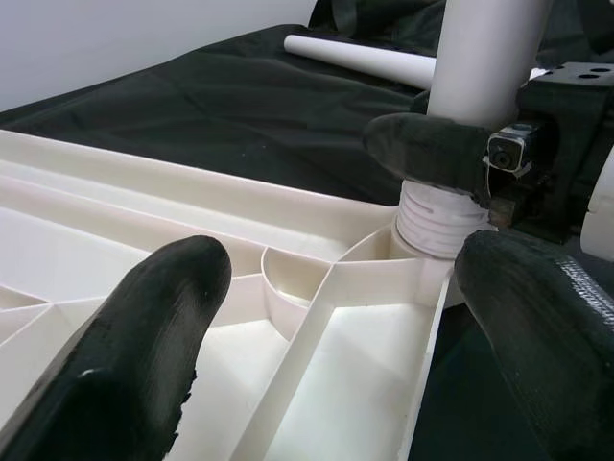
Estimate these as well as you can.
the spot at (511,284) z-depth (centimeters):
7.6
depth at the spot at (461,232) (centimeters):
16.8
the spot at (523,327)-the spot at (253,341) closer to camera:
spot at (523,327)
